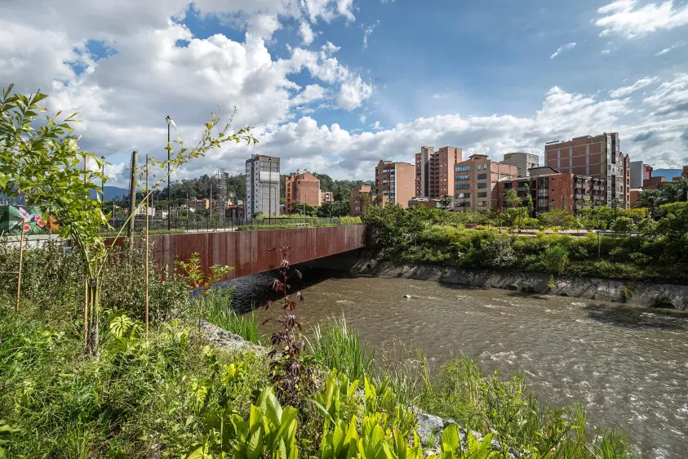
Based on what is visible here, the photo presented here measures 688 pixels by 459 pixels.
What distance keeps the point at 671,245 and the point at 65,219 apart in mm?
26187

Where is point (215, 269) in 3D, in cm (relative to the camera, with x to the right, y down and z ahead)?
(-228, 72, 618)

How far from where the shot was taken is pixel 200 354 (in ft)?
13.0

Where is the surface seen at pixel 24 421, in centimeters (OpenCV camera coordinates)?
(-236, 141, 256)

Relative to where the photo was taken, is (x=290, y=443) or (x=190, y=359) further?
(x=190, y=359)

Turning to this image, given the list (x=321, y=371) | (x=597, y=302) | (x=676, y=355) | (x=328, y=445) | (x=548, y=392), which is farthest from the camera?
(x=597, y=302)

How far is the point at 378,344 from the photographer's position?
11.5 metres

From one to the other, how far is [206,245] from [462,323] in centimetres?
1044

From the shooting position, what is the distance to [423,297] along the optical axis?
19719 mm

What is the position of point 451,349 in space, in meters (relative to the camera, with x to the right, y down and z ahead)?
(3.42, 3.82, 11.05)

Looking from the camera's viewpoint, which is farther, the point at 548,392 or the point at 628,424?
the point at 548,392

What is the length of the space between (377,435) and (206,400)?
1962mm

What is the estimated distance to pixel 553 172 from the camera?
72.8 m

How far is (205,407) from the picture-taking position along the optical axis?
9.98ft

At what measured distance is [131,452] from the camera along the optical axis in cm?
262

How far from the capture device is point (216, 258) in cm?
1199

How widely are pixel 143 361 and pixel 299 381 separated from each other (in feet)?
5.31

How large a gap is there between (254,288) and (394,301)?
8847 mm

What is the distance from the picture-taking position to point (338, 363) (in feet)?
17.5

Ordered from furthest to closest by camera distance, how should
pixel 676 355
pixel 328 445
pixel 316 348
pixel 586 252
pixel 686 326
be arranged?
pixel 586 252, pixel 686 326, pixel 676 355, pixel 316 348, pixel 328 445

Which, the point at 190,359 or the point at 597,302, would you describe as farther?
the point at 597,302

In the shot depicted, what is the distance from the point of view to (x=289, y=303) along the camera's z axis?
389 cm

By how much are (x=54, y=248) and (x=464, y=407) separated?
7.66 meters
